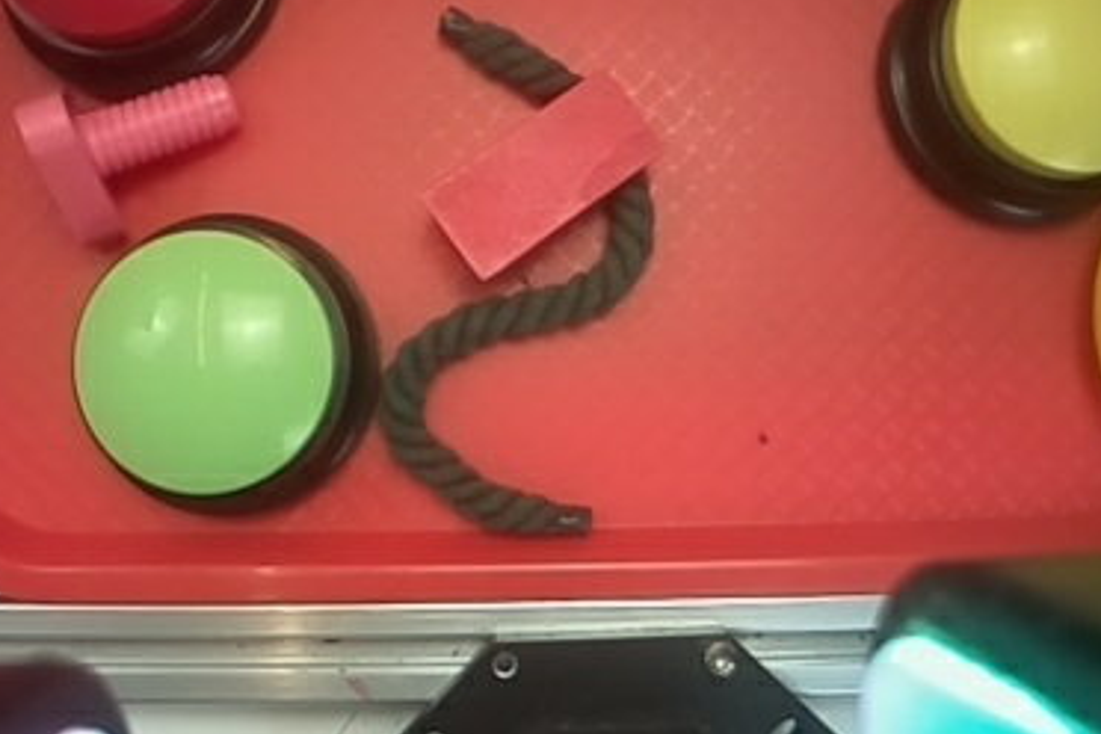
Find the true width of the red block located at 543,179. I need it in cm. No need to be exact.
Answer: Somewhere near 3 centimetres.
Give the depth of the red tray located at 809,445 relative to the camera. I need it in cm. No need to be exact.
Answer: About 29 centimetres from the camera.
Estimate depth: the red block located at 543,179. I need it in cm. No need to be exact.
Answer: Estimated at 27 centimetres.
